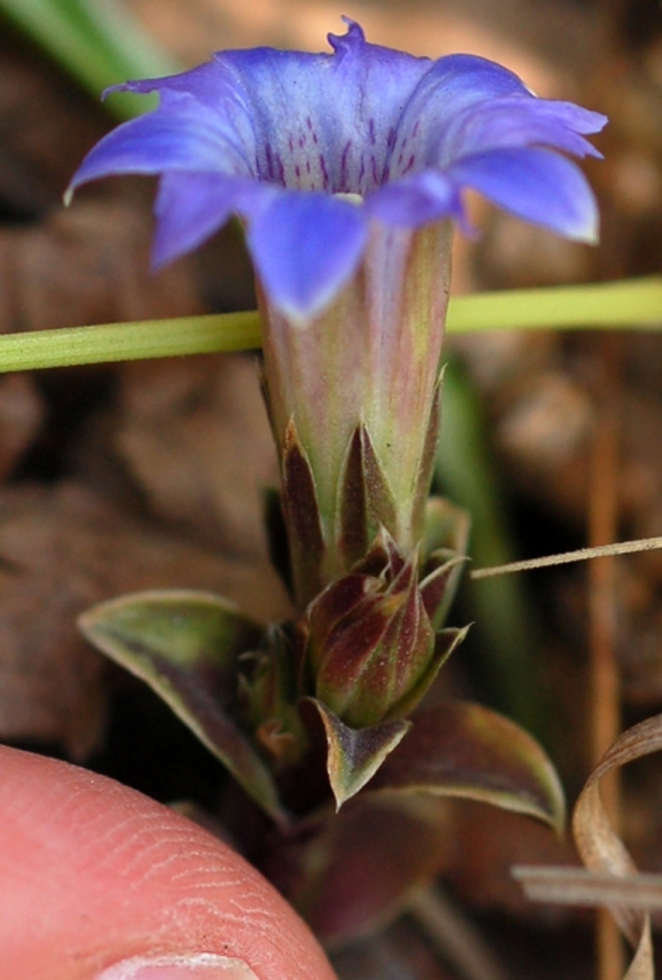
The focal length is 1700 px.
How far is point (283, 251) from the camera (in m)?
0.063
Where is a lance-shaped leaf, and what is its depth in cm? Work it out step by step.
Position in the image: (188, 669)
Edge pixels: (134, 595), (283, 816)
Apparent size = sqrt((283 - 134)**2 + (816 - 595)**2) = 267 px
Physical size ~ 1.4 cm
Distance from the camera = focal length * physical size / apparent size = 1700 * 1.4 / 267 = 8.9 cm
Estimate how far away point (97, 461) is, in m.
0.108
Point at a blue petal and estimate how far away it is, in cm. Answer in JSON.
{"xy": [481, 116], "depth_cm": 7.2}
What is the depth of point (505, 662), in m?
0.112
